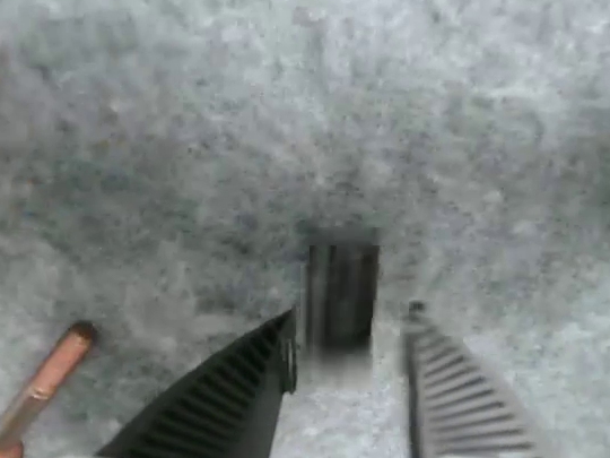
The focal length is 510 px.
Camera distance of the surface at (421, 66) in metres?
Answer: Around 0.132 m.
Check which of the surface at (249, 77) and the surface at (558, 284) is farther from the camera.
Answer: The surface at (558, 284) is the more distant one.
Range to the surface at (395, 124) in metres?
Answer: Roughly 0.139 m.
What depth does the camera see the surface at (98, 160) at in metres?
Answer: Approximately 0.145 m.
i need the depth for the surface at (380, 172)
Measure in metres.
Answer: Around 0.146 m.
